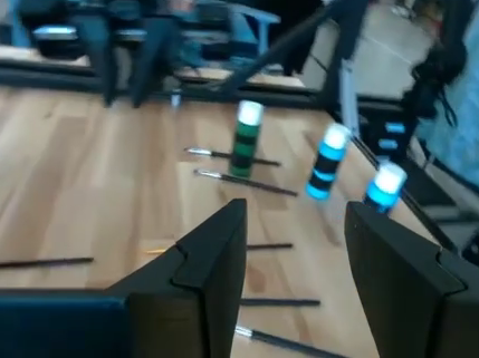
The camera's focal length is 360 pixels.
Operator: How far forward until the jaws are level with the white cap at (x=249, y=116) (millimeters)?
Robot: It's 347 mm.
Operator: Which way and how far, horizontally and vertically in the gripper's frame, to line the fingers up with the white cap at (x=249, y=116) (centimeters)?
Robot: Move the gripper 3.2 cm to the left and 4.8 cm down.
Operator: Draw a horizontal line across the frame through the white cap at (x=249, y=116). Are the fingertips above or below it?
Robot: In the frame, the fingertips are below the white cap at (x=249, y=116).
